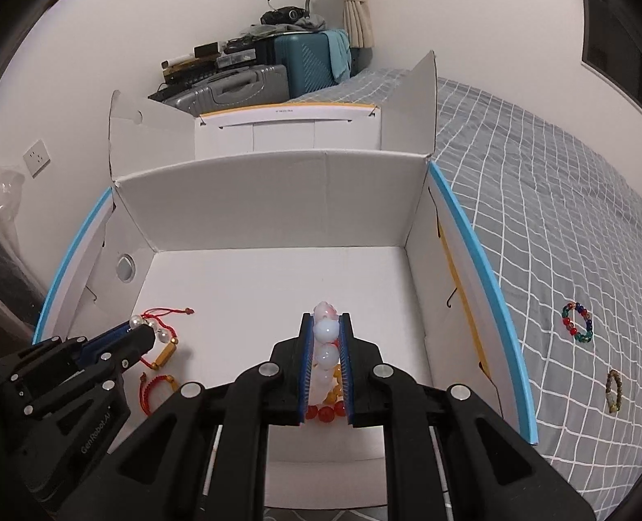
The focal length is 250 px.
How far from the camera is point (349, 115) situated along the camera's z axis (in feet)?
1.260

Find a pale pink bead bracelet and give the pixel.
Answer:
(325,346)

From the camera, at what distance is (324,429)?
0.560 ft

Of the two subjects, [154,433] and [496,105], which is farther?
[496,105]

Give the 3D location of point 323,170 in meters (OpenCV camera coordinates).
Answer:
(0.002, -0.079, 0.211)

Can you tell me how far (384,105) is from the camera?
0.358 metres

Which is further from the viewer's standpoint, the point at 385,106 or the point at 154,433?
the point at 385,106

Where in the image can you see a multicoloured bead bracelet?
(578, 323)

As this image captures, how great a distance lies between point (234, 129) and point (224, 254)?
0.831ft

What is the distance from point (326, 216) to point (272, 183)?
64mm

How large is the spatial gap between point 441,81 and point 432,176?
3.225ft

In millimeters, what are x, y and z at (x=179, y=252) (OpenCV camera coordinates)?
(-183, -10, 290)

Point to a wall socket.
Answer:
(36,158)

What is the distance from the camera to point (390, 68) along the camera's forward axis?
89.0 centimetres

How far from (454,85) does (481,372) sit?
1105 mm

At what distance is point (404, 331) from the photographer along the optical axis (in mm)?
223

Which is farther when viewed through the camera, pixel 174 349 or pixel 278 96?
pixel 278 96

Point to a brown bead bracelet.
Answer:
(614,391)

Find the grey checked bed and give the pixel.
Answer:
(546, 207)

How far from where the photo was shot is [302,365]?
0.254 ft

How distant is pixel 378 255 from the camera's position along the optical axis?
278 mm

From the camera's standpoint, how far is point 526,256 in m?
0.270
